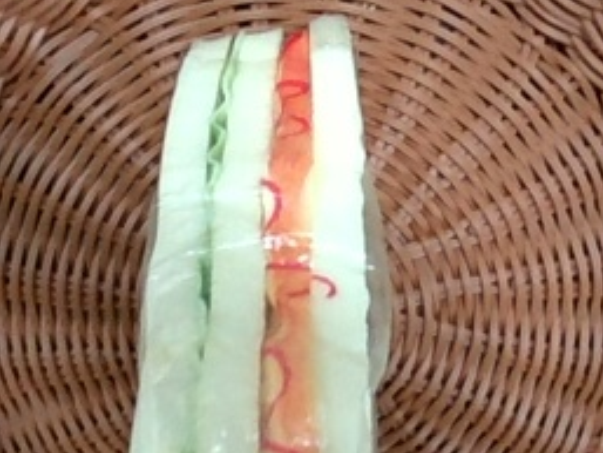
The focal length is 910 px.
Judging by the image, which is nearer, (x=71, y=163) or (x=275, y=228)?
(x=275, y=228)

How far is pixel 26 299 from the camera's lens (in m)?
0.281

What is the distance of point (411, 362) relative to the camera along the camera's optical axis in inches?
11.05

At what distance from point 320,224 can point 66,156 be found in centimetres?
10.3

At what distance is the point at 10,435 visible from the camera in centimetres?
28.9

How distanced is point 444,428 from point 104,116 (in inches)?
5.61

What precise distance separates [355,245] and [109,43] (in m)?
0.113

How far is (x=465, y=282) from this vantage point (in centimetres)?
27.7

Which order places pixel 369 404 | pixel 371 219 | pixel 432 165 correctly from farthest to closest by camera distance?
pixel 432 165
pixel 371 219
pixel 369 404

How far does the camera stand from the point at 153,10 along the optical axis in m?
0.272

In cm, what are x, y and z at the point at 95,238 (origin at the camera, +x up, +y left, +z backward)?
(-0.4, 6.3, -27.8)

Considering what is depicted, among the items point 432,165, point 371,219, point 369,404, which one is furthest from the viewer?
point 432,165

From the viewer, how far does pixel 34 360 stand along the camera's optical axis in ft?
0.929

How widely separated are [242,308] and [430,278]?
3.72 inches

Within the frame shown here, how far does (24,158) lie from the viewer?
277mm

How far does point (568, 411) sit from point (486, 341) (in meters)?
0.035

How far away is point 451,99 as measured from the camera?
27.1 centimetres

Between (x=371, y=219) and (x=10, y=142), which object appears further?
(x=10, y=142)

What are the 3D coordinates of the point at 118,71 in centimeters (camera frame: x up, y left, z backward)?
(4.6, 5.5, -27.4)

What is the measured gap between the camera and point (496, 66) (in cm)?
27.1

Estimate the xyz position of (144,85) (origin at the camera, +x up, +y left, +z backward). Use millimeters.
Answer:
(41, 47, -273)

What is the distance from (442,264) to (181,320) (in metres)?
0.104

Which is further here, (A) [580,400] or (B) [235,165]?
(A) [580,400]
